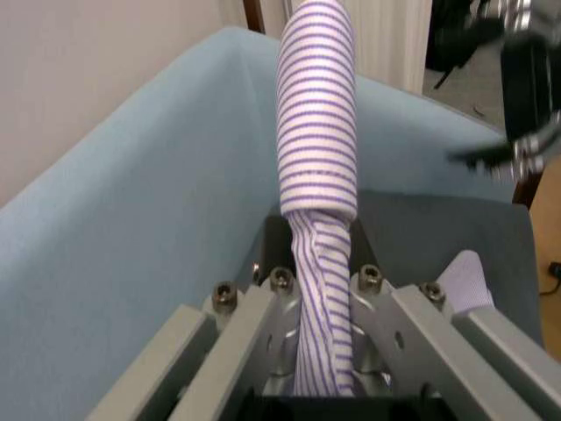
Question: How far is the striped fabric at (317, 132) away from the spot at (464, 195) in m?
Answer: 0.627

Question: For my depth test, please say which of the spot at (464, 195) and the striped fabric at (317, 132) is the farther object.
Answer: spot at (464, 195)

Question: From the camera, how far is the spot at (84, 222) in m?
Answer: 0.415

